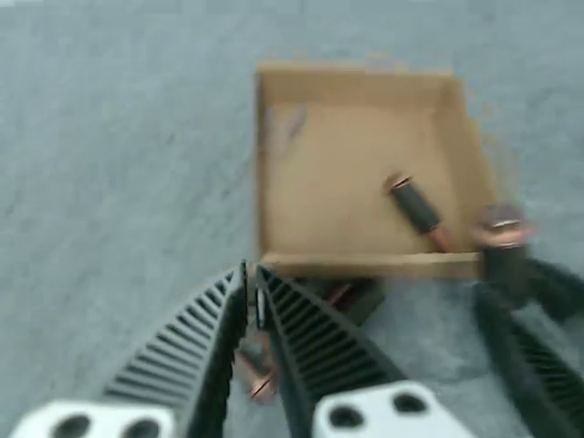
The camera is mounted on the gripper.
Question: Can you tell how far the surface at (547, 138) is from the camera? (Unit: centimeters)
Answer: 32.0 centimeters.

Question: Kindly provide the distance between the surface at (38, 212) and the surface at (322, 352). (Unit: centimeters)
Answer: 26.1 centimeters.

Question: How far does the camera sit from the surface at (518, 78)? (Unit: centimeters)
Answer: 34.3 centimeters.

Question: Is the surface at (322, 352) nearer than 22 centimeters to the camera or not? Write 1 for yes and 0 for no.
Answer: 1

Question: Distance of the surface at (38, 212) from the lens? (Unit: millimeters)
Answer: 280 millimeters.

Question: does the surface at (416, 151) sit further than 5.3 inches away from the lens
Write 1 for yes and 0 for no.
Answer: 1

